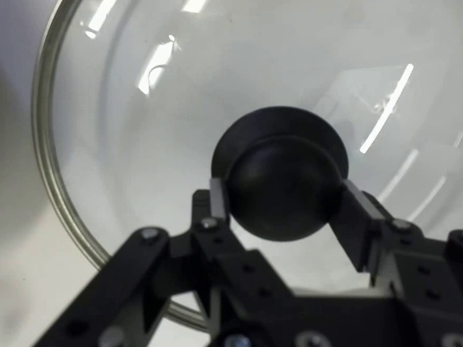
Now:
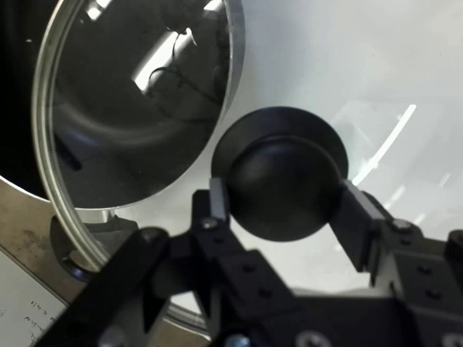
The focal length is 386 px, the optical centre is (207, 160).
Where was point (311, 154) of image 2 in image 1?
moved
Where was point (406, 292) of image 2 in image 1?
on the gripper
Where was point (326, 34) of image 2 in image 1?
[83, 24]
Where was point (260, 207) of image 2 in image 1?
moved
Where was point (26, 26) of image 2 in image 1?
out of view
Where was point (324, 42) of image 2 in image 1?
[85, 37]
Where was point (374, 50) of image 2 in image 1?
[152, 35]
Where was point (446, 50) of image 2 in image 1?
[244, 17]
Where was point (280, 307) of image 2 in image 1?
on the gripper
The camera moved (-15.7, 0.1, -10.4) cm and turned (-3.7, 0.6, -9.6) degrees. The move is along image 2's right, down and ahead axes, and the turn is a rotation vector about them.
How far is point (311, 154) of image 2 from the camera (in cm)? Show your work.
Match in image 1: it moved, so can't triangulate
Estimated depth ≈ 15.6 cm
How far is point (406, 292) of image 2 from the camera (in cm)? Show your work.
Match in image 1: it moves with the camera, so can't triangulate
Estimated depth ≈ 9.0 cm
